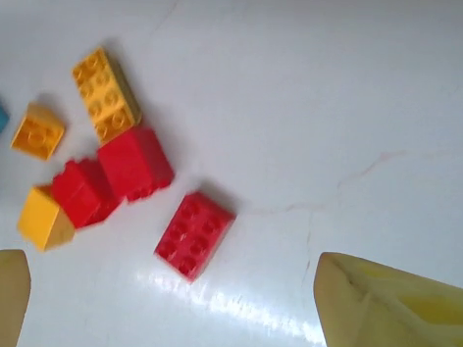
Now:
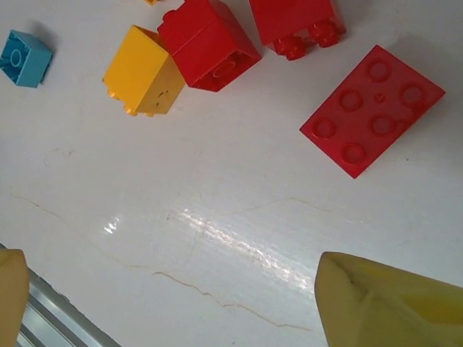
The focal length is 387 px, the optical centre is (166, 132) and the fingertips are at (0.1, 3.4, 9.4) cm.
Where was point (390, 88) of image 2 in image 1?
[199, 220]
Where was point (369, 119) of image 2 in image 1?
[191, 241]
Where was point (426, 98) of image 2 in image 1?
[219, 226]
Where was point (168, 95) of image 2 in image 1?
[67, 231]
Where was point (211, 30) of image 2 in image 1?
[84, 190]
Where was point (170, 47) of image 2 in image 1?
[60, 201]
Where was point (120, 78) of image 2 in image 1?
[28, 226]
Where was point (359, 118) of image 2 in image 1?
[185, 241]
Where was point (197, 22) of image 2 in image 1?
[75, 184]
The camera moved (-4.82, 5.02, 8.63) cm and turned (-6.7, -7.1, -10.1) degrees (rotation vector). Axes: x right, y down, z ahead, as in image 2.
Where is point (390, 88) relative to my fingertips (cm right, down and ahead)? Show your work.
Match in image 1: (199, 220)
Lens distortion: small
Corrected for the turn = (199, 220) rotated by (6.7, 7.1, 10.1) degrees = (235, 183)
Disparity in x = 235 - 390 = -155 px
Pixels from centre = 235 - 166 = 69 px
Depth = (focal length * move right - pixels from centre * move ahead) / disparity = (387 * (-4.82) - 69 * 8.63) / (-155) = (-1865.34 - 595.47) / (-155) = -2460.81 / (-155) = 15.9 cm
Right of the camera = (x - centre x) * depth / focal length = (390 - 166) * 15.9 / 387 = 9.2 cm
Down from the camera = (y - centre y) * depth / focal length = (88 - 132) * 15.9 / 387 = -1.8 cm
From the fingertips = (right, down, depth) - fingertips = (9.2, -1.8, 15.9) - (0.1, 3.4, 9.4) = (9.1, -5.2, 6.5) cm
Would the fingertips close on that exact spot? no
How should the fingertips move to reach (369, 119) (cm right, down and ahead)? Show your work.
Match in image 1: (191, 241)
Lens distortion: small
Corrected for the turn = (191, 241) rotated by (6.7, 7.1, 10.1) degrees = (223, 202)
Disparity in x = 223 - 369 = -146 px
Pixels from centre = 223 - 166 = 57 px
Depth = (focal length * move right - pixels from centre * move ahead) / disparity = (387 * (-4.82) - 57 * 8.63) / (-146) = (-1865.34 - 491.91) / (-146) = -2357.25 / (-146) = 16.1 cm
Right of the camera = (x - centre x) * depth / focal length = (369 - 166) * 16.1 / 387 = 8.4 cm
Down from the camera = (y - centre y) * depth / focal length = (119 - 132) * 16.1 / 387 = -0.5 cm
From the fingertips = (right, down, depth) - fingertips = (8.4, -0.5, 16.1) - (0.1, 3.4, 9.4) = (8.3, -3.9, 6.7) cm
Would the fingertips close on that exact spot? no
